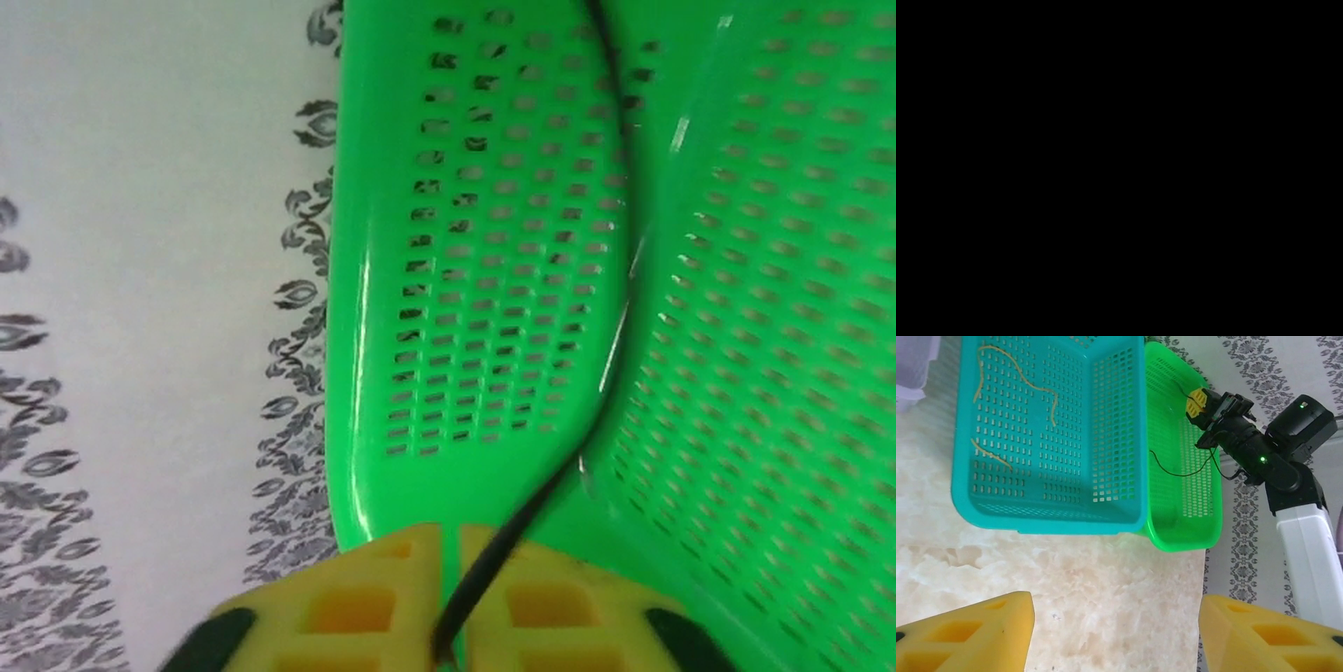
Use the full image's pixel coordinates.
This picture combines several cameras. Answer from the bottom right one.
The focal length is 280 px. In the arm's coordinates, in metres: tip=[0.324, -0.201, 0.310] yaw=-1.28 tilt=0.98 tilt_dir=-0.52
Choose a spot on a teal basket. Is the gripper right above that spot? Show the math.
Teal basket: at (1126, 441)
Spot straight below the gripper: (915, 566)
Gap right in the picture: about 0.242 m
Gap up in the picture: about 0.188 m
Picture right, in the arm's axes = (cos(yaw), sin(yaw)) = (cos(-1.28), sin(-1.28)) = (0.287, -0.958)
Picture up, in the arm's axes = (-sin(yaw), cos(yaw)) = (0.958, 0.287)
Move = gap right * picture right + gap up * picture up = 0.242 * (0.287, -0.958) + 0.188 * (0.958, 0.287) = (0.250, -0.178) m
New position = tip + move = (0.324, -0.201) + (0.250, -0.178) = (0.574, -0.379) m
Distance to move = sqrt(0.250^2 + (-0.178)^2) = 0.307 m
Lined up (within 0.02 m)? 0.307 >= 0.02, so no
